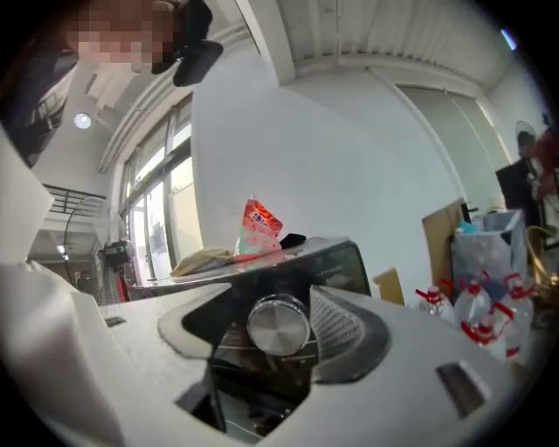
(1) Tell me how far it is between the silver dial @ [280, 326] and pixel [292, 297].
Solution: Approx. 1.9 inches
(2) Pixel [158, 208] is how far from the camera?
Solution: Approx. 70.0 inches
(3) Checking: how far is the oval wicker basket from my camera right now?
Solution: No oval wicker basket in this image
